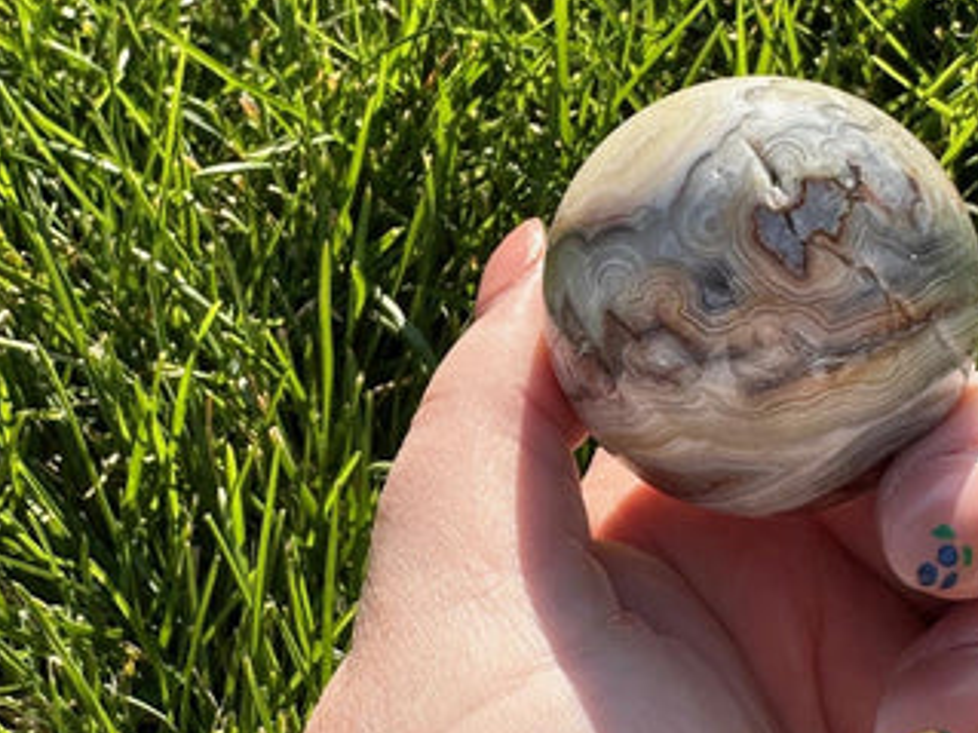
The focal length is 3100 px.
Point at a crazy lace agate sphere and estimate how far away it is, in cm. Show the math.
Pixel: (761, 292)
Edges: (550, 345), (976, 240)
Size in pixels = sqrt((976 - 550)^2 + (345 - 240)^2) = 439 px
True size: about 4.3 cm
Depth = focal length * true size / size in pixels = 3100 * 4.3 / 439 = 30.4 cm
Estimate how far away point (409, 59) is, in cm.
40.3
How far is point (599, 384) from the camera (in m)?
0.307
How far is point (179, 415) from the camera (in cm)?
35.1
